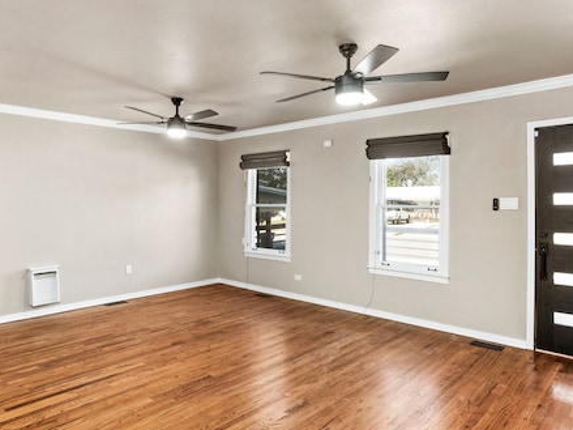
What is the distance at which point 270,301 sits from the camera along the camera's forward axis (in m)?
6.04

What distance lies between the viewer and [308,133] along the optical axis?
5935mm

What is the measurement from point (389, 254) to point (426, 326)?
0.96 metres

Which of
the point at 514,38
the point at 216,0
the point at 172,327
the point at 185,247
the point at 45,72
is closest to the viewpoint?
the point at 216,0

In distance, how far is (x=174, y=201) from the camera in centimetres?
671

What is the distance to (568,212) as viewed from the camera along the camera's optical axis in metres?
3.77

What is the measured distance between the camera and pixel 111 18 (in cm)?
263

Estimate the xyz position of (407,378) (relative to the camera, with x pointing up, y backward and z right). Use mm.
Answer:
(-1347, -3399, 1006)

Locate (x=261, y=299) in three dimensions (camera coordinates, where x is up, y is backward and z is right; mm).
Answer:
(-1254, -6105, -364)

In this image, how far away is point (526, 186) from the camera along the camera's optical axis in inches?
158

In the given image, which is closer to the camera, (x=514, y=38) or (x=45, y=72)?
(x=514, y=38)

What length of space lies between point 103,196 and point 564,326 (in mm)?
5762

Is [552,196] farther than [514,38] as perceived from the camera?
Yes

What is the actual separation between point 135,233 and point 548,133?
546 centimetres

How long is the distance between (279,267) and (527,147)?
378cm

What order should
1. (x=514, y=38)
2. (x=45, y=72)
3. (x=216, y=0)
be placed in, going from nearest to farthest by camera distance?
(x=216, y=0)
(x=514, y=38)
(x=45, y=72)

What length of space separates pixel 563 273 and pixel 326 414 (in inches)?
105

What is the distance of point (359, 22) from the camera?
2634mm

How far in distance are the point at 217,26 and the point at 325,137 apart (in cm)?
317

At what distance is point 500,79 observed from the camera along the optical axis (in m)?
3.82

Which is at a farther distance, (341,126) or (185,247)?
(185,247)

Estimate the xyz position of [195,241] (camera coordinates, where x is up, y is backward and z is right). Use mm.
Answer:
(-442, -7032, -1557)

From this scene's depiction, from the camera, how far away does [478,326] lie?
14.4 ft
